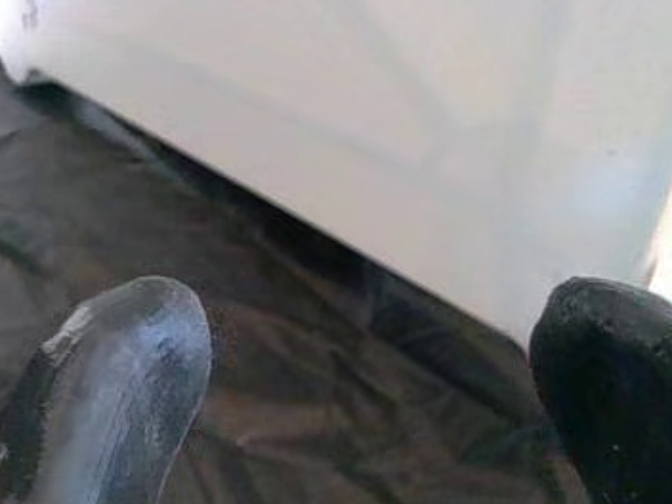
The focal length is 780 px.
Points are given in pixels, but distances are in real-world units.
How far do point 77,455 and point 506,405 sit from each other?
245 mm

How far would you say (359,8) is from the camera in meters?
0.323

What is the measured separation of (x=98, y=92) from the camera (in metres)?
0.471

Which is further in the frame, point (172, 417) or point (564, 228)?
point (564, 228)

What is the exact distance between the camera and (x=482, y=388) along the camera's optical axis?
0.978 feet

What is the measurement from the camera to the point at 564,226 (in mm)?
286

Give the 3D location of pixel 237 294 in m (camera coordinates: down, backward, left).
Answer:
(0.020, -0.350, 0.044)

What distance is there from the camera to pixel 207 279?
359 millimetres

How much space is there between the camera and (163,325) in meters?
0.089

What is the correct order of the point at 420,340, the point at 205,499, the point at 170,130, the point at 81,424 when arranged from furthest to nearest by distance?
the point at 170,130 → the point at 420,340 → the point at 205,499 → the point at 81,424

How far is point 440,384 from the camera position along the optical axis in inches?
11.85

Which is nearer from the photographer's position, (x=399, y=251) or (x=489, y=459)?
(x=489, y=459)

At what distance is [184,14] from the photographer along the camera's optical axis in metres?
0.399

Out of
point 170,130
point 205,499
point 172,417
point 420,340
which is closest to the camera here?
point 172,417

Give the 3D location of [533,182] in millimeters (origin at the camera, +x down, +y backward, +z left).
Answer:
(-25, -290, -73)

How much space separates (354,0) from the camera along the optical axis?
324 mm

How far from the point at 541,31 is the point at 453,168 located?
0.064 metres

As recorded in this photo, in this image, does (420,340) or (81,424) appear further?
(420,340)

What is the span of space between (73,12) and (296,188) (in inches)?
7.99

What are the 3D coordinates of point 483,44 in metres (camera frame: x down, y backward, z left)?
(-0.076, -0.288, -0.054)

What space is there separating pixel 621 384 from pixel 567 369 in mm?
13

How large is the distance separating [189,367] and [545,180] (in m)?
0.218

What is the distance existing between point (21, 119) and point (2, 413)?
18.69 inches
